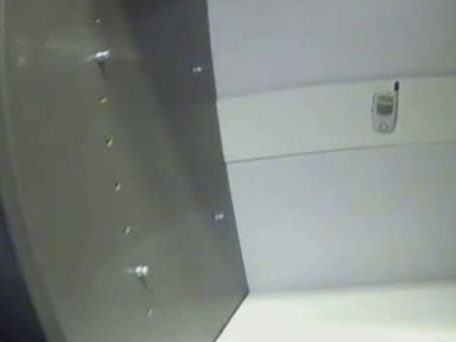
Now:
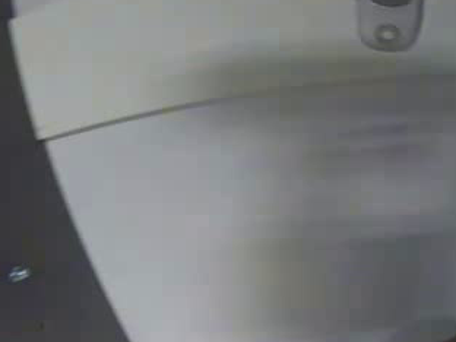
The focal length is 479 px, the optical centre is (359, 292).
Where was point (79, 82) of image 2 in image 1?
[247, 138]
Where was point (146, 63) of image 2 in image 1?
[281, 136]
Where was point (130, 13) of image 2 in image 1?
[274, 113]
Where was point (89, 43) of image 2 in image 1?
[253, 123]
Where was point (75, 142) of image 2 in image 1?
[241, 166]
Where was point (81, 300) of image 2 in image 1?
[229, 244]
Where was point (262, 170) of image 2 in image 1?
[328, 186]
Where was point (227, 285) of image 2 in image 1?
[305, 242]
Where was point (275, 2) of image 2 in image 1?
[337, 115]
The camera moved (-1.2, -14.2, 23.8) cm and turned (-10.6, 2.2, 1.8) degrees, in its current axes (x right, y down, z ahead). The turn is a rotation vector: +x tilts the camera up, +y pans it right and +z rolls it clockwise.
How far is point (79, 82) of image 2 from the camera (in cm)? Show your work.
Match in image 1: (247, 138)
Lens distortion: too large to triangulate
Estimated depth ≈ 16.6 cm
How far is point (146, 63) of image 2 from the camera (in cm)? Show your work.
Match in image 1: (281, 136)
Lens distortion: too large to triangulate
Estimated depth ≈ 16.4 cm
